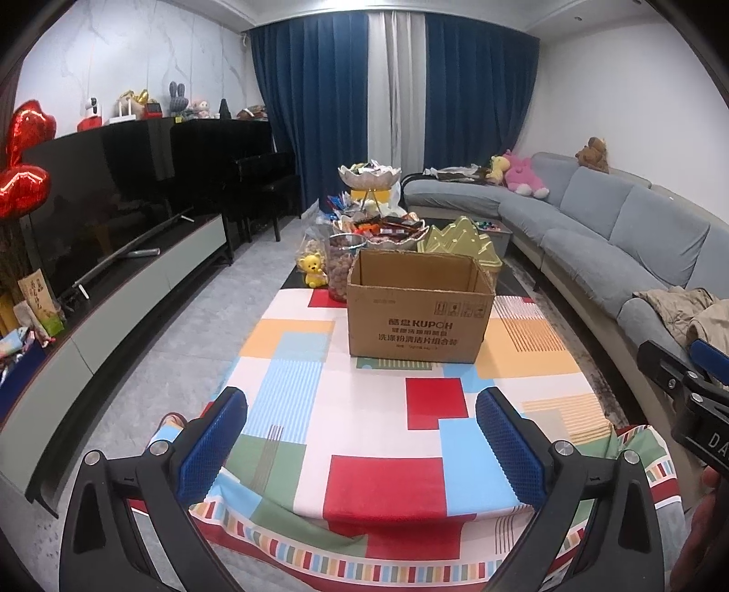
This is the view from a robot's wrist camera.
- Does the open brown cardboard box at x=419, y=313 measure wider than 10 centimetres across?
A: No
B: Yes
- B: Yes
- Please tell me whether the black piano at x=255, y=181 or the colourful checked cloth at x=387, y=423 is farther from the camera.
A: the colourful checked cloth
B: the black piano
- B: the black piano
- Checking: how far is the gold tin at x=464, y=241 from my camera right now?
A: 114.3 centimetres
B: 32.2 centimetres
C: 60.7 centimetres
D: 17.1 centimetres
- C: 60.7 centimetres
